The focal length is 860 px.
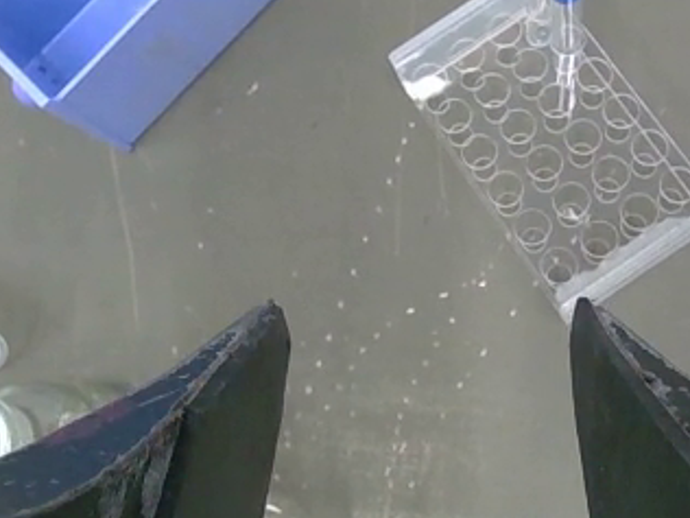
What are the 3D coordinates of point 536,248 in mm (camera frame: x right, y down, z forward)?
(82, -5, 362)

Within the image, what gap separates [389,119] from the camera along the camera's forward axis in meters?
0.390

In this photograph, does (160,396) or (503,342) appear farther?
(503,342)

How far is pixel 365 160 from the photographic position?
390 millimetres

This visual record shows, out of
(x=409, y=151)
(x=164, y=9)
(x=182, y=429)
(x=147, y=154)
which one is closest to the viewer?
(x=182, y=429)

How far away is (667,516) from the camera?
0.087m

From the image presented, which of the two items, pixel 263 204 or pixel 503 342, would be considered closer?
pixel 503 342

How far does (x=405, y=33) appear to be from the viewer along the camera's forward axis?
0.395m

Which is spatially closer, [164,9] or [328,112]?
[164,9]

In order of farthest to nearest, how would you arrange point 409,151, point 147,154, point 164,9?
point 147,154 → point 409,151 → point 164,9

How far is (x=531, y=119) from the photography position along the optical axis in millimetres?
371

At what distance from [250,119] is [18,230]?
122 mm

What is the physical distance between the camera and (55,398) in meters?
0.386

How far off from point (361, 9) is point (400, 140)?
0.068 m

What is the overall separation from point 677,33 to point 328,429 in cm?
23.3

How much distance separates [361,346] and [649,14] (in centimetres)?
19.7

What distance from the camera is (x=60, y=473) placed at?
0.082m

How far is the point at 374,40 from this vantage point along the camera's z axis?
1.306ft

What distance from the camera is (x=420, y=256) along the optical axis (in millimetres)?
377

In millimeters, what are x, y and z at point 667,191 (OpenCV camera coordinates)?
(137, -29, 350)

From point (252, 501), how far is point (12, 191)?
342 mm

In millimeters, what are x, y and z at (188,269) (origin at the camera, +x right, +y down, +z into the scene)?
(-69, 4, 401)

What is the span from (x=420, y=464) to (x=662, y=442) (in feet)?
0.926
